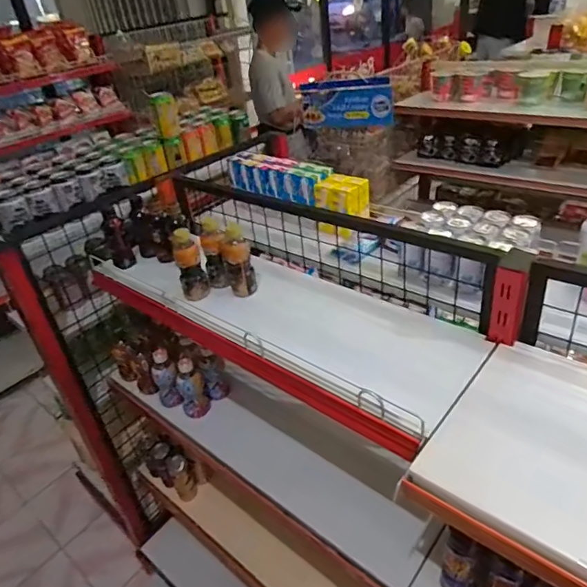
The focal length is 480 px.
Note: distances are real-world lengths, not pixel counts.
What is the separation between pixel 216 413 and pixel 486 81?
1.791m

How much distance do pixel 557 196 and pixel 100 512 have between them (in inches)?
86.26

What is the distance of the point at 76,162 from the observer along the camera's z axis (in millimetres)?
1178

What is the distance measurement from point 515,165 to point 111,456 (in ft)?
6.273

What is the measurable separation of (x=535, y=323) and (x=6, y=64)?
8.496 ft

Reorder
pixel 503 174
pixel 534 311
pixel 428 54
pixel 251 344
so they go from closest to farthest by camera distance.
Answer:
pixel 534 311
pixel 251 344
pixel 503 174
pixel 428 54

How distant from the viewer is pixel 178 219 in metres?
1.093

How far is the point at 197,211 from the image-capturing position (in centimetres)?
126.2

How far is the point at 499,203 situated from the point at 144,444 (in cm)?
200.8

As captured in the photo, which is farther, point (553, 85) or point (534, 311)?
point (553, 85)

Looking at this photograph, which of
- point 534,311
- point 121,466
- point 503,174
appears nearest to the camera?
point 534,311

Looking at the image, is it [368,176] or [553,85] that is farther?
[368,176]

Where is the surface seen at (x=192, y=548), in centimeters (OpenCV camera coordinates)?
(-32.4, 81.6, 154.0)

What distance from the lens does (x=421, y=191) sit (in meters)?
2.449

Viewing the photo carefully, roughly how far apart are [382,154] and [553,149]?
2.154 ft

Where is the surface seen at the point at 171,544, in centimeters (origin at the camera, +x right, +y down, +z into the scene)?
(-39.7, 81.2, 155.6)

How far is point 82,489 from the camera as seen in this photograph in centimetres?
184.7

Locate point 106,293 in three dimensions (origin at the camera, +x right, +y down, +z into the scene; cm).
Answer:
(-48.9, 0.0, 124.0)

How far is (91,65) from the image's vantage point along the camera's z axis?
2.394 m

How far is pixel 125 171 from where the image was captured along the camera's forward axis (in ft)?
4.077

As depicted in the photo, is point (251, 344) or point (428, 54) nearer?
point (251, 344)

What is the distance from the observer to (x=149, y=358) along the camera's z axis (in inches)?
44.18

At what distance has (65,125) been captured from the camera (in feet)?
8.400
